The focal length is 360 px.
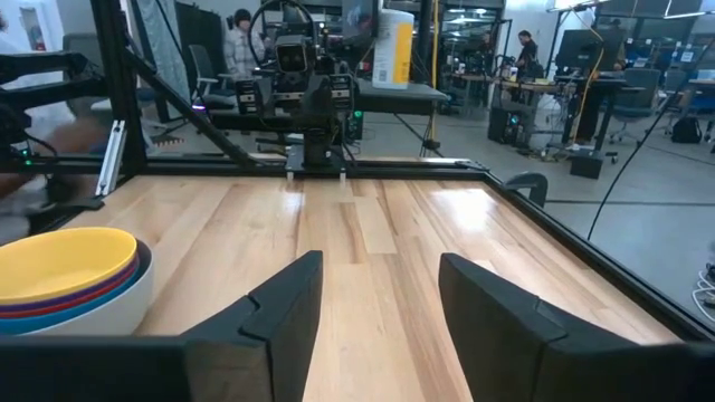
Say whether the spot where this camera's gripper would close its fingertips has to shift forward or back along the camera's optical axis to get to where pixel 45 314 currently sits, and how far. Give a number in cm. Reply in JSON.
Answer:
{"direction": "forward", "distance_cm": 15.8}

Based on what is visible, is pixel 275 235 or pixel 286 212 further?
pixel 286 212

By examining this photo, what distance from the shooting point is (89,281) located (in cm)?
28.8

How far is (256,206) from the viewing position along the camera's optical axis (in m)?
0.617

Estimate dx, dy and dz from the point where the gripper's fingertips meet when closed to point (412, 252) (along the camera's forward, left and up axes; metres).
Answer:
(0.395, -0.069, -0.051)

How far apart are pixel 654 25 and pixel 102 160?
202.61 inches

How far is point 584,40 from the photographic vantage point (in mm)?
3466

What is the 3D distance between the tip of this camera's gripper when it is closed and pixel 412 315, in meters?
0.299

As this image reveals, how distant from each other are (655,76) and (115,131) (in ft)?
15.506

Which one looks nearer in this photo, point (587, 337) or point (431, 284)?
point (587, 337)

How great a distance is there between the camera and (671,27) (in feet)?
12.396

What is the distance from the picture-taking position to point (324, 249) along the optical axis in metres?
0.496

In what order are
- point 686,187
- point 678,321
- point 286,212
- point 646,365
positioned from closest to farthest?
point 646,365
point 678,321
point 286,212
point 686,187

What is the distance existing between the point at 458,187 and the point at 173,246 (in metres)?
0.545

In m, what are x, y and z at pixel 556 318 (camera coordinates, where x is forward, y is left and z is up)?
(0.066, -0.037, -0.021)

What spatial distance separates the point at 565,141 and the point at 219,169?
4.004 meters

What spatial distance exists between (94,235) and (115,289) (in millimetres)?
92

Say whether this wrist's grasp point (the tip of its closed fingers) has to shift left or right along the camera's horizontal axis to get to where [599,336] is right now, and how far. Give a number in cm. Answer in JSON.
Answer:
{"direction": "right", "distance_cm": 3.0}

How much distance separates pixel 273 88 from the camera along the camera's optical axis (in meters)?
0.566

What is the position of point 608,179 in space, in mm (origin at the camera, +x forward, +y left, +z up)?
(3292, -2319, 216)

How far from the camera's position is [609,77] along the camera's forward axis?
11.634 feet

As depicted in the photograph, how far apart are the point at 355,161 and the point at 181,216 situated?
388mm

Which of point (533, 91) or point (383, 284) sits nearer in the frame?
point (383, 284)

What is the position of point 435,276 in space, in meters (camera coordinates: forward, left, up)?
(0.454, -0.099, -0.092)

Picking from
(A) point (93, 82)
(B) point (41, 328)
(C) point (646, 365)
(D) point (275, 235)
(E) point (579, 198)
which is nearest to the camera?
(C) point (646, 365)

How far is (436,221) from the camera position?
1.966 ft

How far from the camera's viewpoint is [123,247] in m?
0.353
